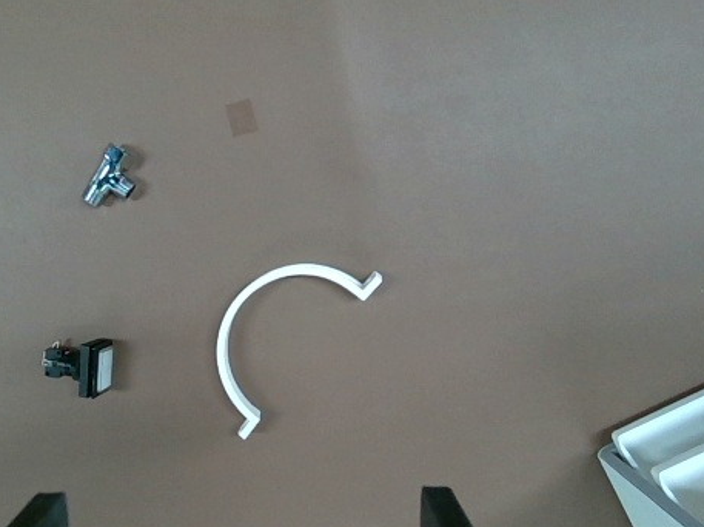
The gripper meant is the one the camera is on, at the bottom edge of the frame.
Query: How far is the white curved strip displaced vertically from the end effector's aim, in the end effector frame?
[1] up 3 centimeters
[2] down 3 centimeters
Result: [1]
Query: Looking at the gripper, is the white curved strip off to its left or its right?
[1] right
[2] left
Result: [1]
Query: how far do I still have to push forward to be even with the white curved strip
[1] 136 centimeters
[2] 90 centimeters
[3] 59 centimeters
[4] 39 centimeters
Result: [4]
